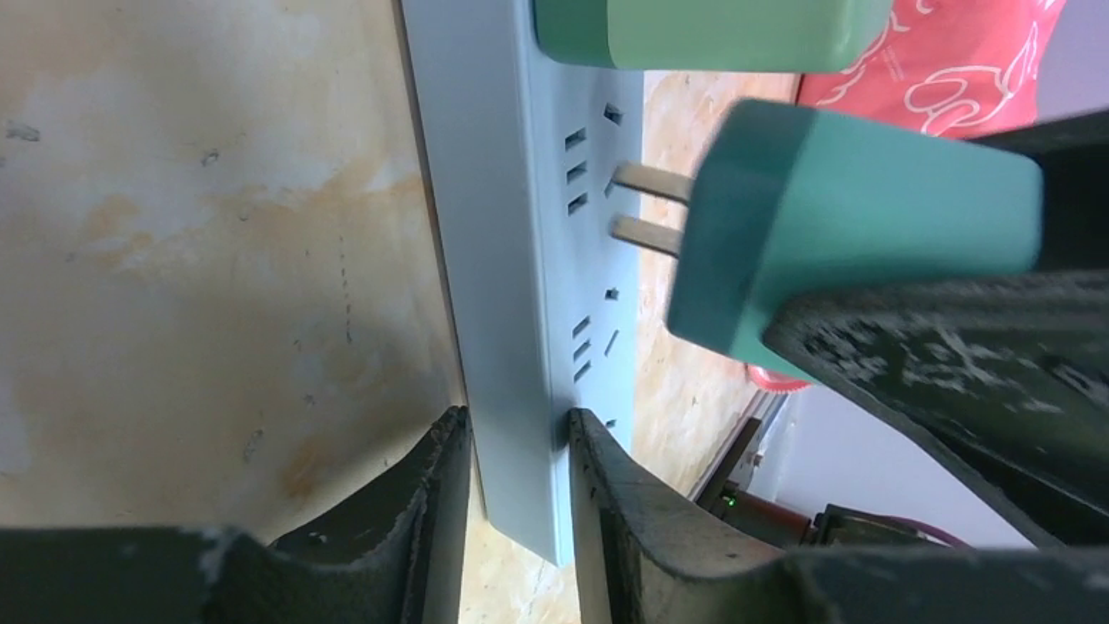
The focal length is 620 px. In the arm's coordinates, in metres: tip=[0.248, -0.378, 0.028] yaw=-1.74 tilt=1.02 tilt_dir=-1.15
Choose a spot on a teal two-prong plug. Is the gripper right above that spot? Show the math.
Teal two-prong plug: pixel (842, 203)
Where the gripper would land: (518, 423)
Offset right in the image ≈ -0.010 m, after correcting for the viewing angle (in raw pixels, the point is right of the landing spot)
Offset up in the image ≈ 0.059 m
Image right, in the arm's axes = (cos(yaw), sin(yaw)) = (cos(-1.74), sin(-1.74)) = (-0.168, -0.986)
Image up, in the arm's axes = (-sin(yaw), cos(yaw)) = (0.986, -0.168)
Move = offset right · image right + offset up · image up = -0.010 · (-0.168, -0.986) + 0.059 · (0.986, -0.168) = (0.060, 0.000) m
Target = tip + move = (0.248, -0.378) + (0.060, 0.000) = (0.308, -0.378) m
Length of the move = √(0.060² + 0.000²) = 0.060 m
Lined up (within 0.02 m)? 0.060 ≥ 0.02, so no
